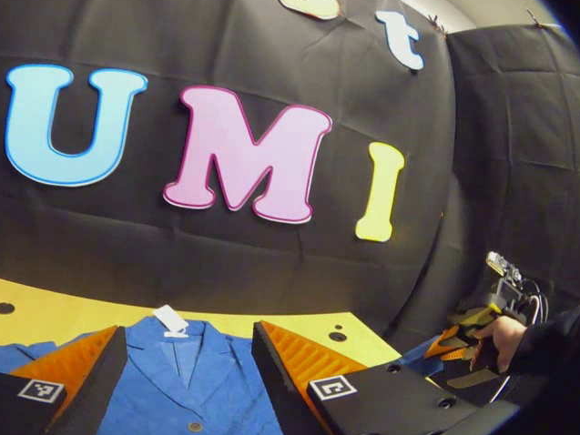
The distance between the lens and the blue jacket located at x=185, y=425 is 32.1cm.
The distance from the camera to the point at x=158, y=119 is 53.5cm.
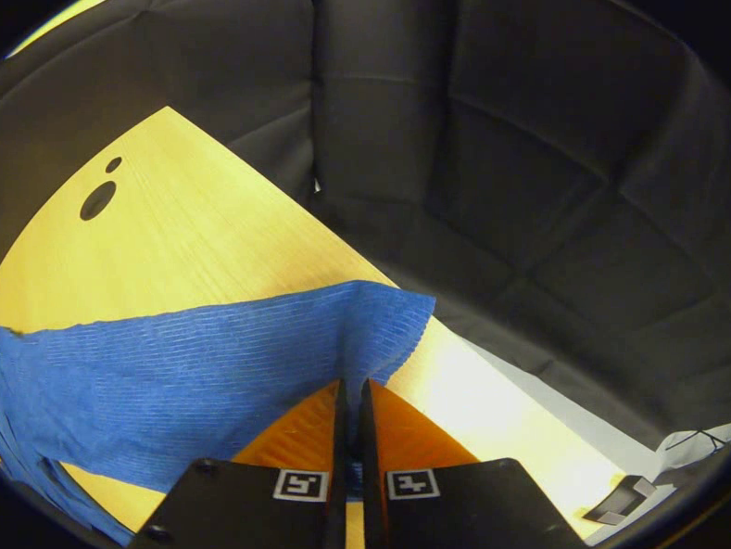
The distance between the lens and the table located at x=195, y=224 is 19.3cm.
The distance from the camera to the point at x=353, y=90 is 43.4cm.
